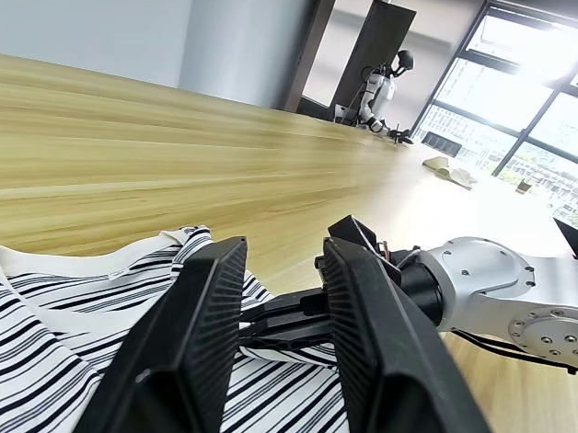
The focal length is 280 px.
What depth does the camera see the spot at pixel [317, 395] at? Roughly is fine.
Approximately 0.20 m.
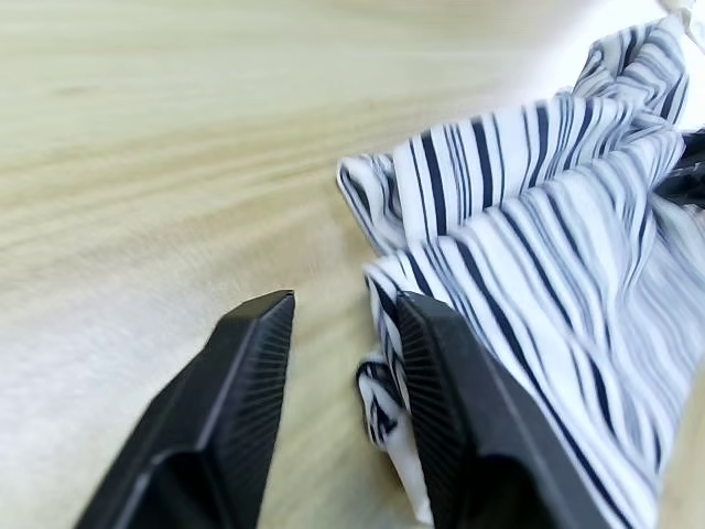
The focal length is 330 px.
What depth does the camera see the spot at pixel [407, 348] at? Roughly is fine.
Approximately 0.09 m.
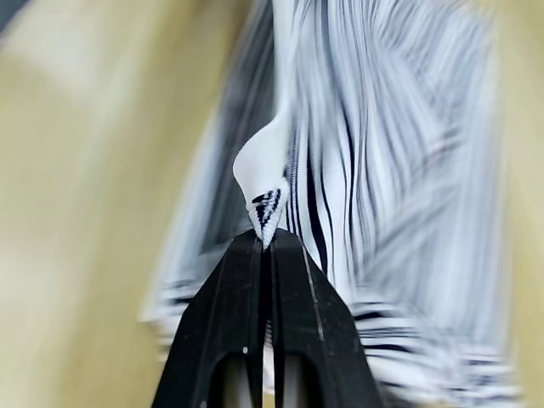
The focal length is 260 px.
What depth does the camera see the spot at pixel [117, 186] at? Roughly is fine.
Approximately 0.16 m.
